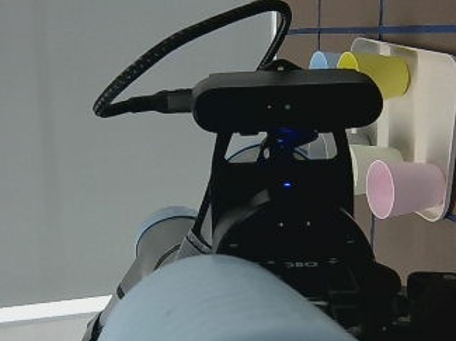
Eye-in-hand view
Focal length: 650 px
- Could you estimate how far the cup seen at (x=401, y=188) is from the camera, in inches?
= 32.5
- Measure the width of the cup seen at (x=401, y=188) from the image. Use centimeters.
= 6.6
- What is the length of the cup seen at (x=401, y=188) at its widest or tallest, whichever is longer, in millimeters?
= 102
